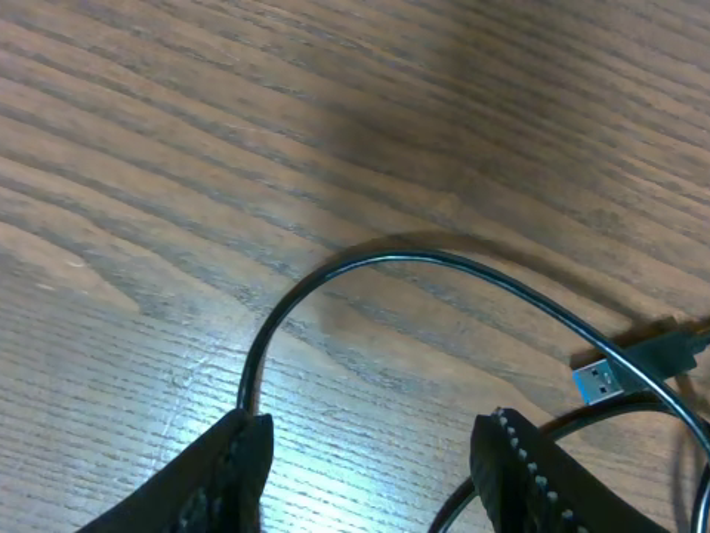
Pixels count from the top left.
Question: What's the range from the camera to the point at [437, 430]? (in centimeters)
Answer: 16.7 cm or so.

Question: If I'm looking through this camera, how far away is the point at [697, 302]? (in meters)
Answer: Roughly 0.164 m from the viewpoint.

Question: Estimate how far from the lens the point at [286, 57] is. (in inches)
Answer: Close to 6.2 in.

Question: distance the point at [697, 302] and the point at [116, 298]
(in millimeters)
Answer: Just about 201 mm.

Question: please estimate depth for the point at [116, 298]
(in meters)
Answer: 0.164 m.

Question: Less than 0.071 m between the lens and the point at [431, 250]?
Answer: no

